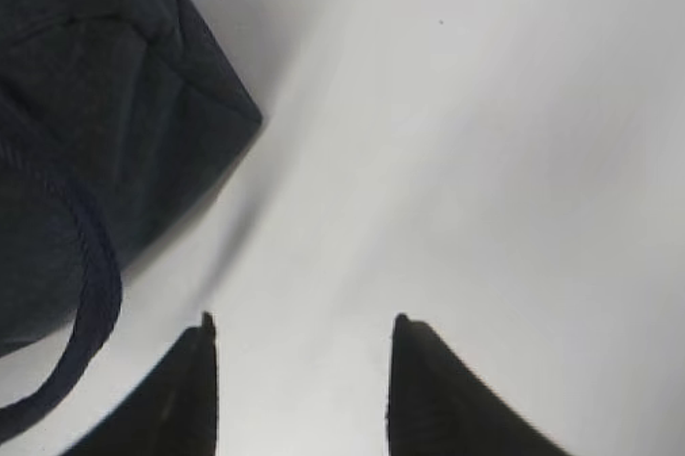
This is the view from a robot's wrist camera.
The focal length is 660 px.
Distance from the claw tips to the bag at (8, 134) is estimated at 5.7 inches.
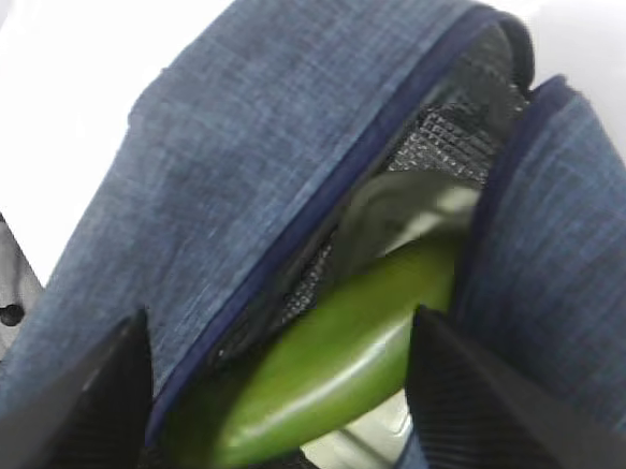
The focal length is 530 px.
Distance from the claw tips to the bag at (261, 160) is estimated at 1.7 inches.
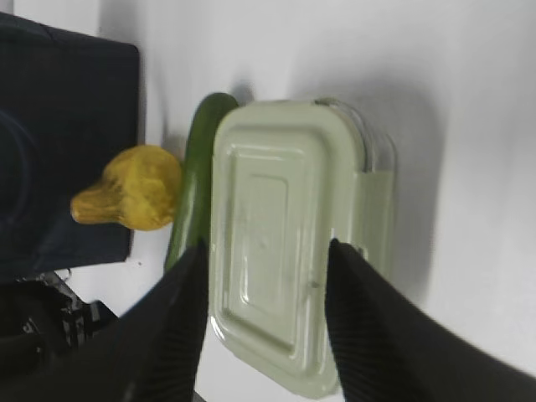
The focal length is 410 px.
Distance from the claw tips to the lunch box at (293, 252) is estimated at 2.7 inches.
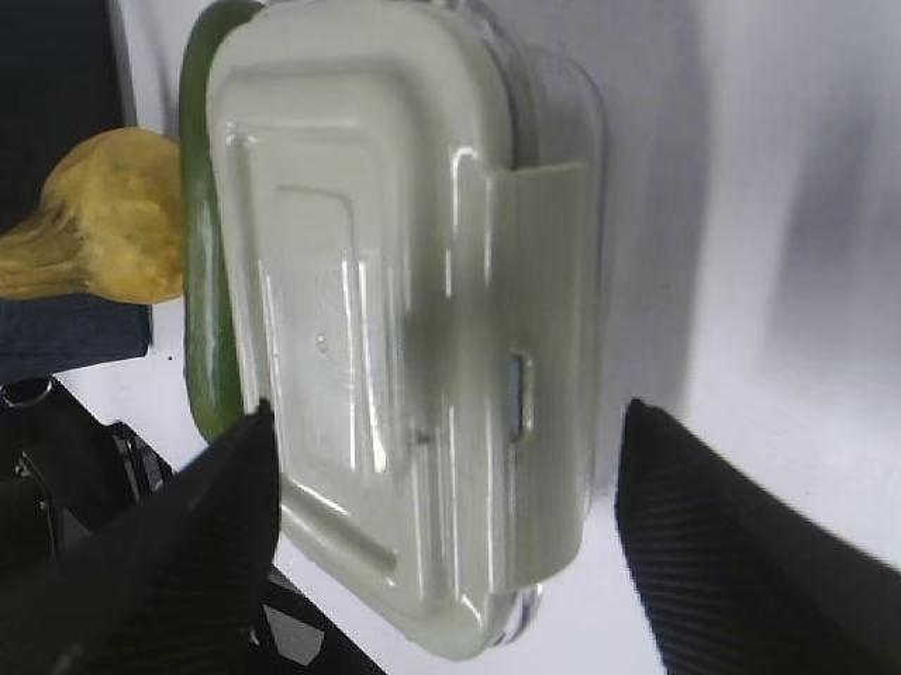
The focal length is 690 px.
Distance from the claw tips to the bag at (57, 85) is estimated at 12.3 inches.
